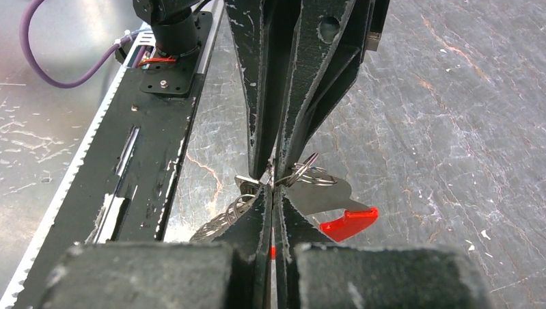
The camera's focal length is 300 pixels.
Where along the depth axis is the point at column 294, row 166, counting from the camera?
15.0cm
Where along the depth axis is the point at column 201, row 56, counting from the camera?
46.7cm
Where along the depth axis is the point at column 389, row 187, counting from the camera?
34.9cm
